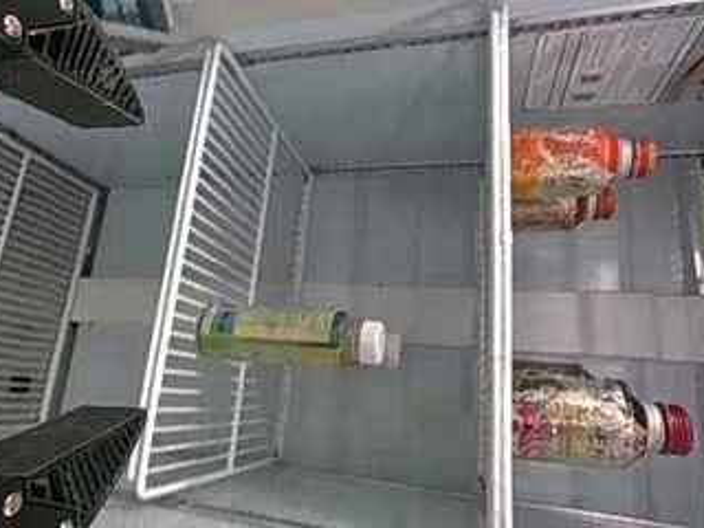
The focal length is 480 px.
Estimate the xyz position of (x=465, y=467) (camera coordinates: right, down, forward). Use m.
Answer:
(0.151, 0.275, 0.656)

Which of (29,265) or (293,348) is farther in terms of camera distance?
(29,265)

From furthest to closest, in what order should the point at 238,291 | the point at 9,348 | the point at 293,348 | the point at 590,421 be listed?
the point at 9,348, the point at 238,291, the point at 293,348, the point at 590,421

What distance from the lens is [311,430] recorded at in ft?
2.320

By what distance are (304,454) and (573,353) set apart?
399 mm

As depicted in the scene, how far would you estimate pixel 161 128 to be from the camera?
0.689 metres

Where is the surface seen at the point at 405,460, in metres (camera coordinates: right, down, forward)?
(0.074, 0.275, 0.672)

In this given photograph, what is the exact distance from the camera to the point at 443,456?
2.179 ft

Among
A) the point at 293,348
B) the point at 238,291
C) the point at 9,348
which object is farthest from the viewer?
the point at 9,348

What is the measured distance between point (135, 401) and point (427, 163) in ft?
2.039

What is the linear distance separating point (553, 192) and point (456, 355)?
30.7 cm

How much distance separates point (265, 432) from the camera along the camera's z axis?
0.675 metres

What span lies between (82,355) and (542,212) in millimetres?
785

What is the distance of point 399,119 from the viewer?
2.091 ft

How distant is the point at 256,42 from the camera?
508 mm

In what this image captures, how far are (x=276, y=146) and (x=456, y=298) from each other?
0.335 metres

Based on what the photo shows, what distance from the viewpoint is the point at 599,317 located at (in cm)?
66.0

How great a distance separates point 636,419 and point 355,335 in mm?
228

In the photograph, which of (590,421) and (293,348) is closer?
(590,421)

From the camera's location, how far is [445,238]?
746mm

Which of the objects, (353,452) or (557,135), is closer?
(557,135)

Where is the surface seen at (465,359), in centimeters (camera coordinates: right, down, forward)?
(15.9, 13.6, 69.2)

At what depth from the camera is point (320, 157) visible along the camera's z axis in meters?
0.745
